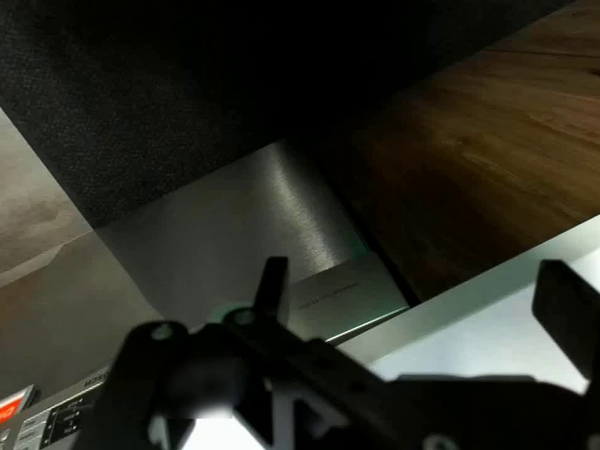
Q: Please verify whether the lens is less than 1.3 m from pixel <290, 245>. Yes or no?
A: Yes.
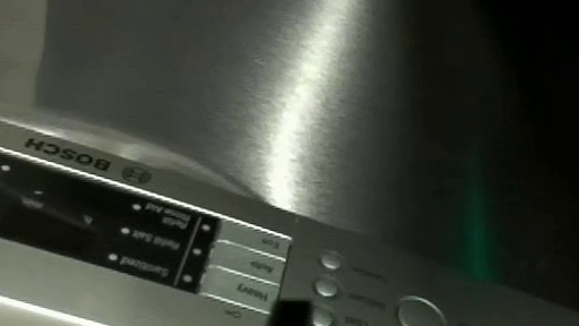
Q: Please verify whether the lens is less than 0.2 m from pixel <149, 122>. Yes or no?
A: No.
